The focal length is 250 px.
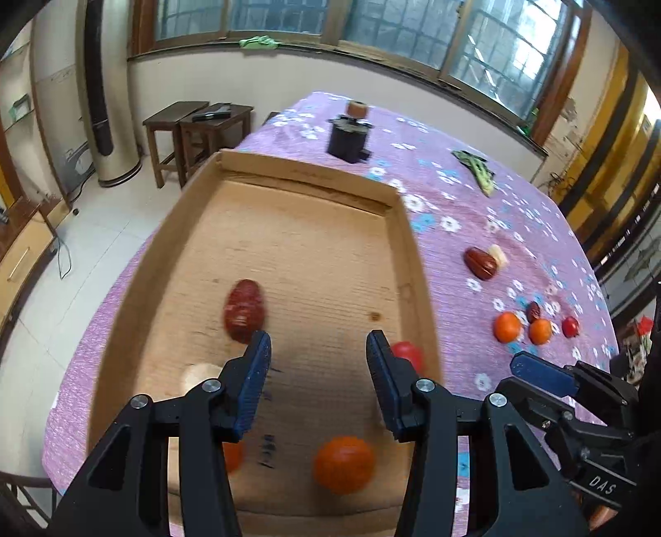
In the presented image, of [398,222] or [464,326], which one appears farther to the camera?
[398,222]

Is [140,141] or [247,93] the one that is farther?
[140,141]

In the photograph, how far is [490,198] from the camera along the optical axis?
414 millimetres

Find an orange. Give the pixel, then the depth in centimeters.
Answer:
(344, 465), 10.5 centimeters

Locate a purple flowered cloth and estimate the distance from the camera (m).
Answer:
[455, 174], 0.433 m

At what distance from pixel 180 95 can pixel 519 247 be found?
181.7cm

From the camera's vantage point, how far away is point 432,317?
0.175 meters

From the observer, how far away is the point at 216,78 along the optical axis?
1074 mm

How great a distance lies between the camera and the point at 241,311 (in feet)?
0.496

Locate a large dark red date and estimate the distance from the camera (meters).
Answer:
[245, 310], 0.152 meters

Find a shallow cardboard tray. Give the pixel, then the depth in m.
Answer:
(405, 233), 0.237 m

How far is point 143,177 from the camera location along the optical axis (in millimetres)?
1373

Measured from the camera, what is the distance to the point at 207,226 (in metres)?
0.215

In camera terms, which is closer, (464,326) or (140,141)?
(464,326)

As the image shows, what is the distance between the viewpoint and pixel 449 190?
378 millimetres

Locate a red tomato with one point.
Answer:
[407, 354]

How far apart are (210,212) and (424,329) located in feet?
0.703

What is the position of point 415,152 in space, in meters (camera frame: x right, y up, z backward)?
(0.197, 0.239, -0.448)

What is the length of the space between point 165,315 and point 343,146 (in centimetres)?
31.4

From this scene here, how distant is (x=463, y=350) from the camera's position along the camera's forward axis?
20.0cm

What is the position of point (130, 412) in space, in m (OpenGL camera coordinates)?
(-0.060, -0.045, -0.056)

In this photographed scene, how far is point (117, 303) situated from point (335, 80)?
53.21 inches
